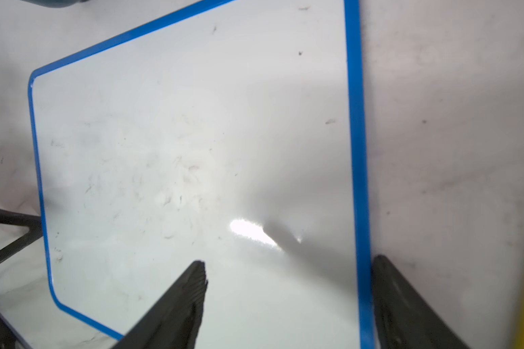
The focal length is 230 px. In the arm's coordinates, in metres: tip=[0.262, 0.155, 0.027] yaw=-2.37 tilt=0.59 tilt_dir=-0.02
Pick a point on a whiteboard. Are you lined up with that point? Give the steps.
Whiteboard: pixel (198, 122)
Where the gripper would land: (302, 255)
Error right in the picture ≈ -0.065 m
Error up in the picture ≈ 0.063 m
Picture right, in the arm's axes = (cos(yaw), sin(yaw)) = (cos(-2.37), sin(-2.37)) = (-0.717, -0.697)
Picture up, in the arm's axes = (-sin(yaw), cos(yaw)) = (0.697, -0.717)
Move = error right × picture right + error up × picture up = -0.065 × (-0.717, -0.697) + 0.063 × (0.697, -0.717) = (0.091, 0.000) m
Target = tip + move = (0.262, 0.155) + (0.091, 0.000) = (0.353, 0.155) m
Distance to move = √(0.091² + 0.000²) = 0.091 m
Lined up (within 0.02 m)? 0.091 ≥ 0.02, so no
